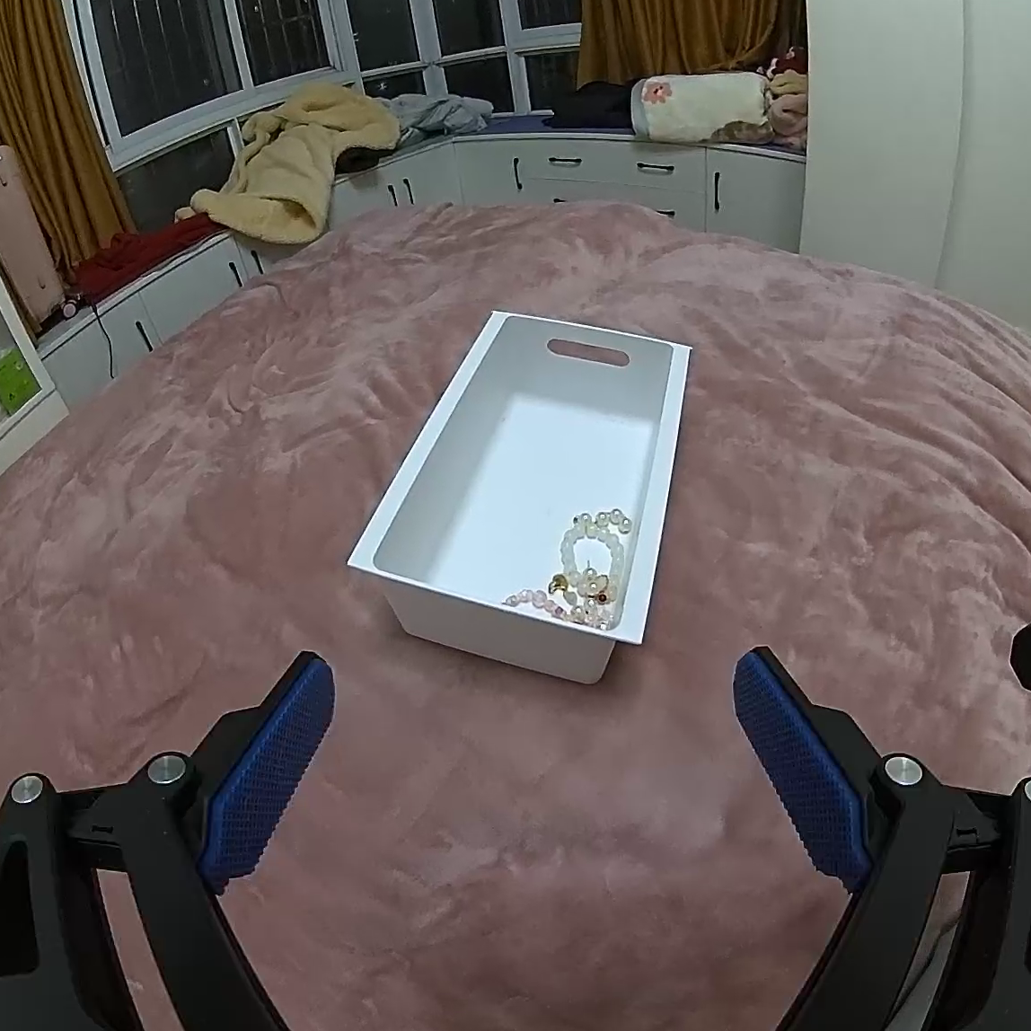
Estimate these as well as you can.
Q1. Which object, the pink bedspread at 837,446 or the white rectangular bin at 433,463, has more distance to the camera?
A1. the pink bedspread

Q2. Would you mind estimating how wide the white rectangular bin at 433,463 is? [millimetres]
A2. 185 mm

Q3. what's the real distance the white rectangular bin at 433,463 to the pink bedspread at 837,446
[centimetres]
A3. 39.3 cm

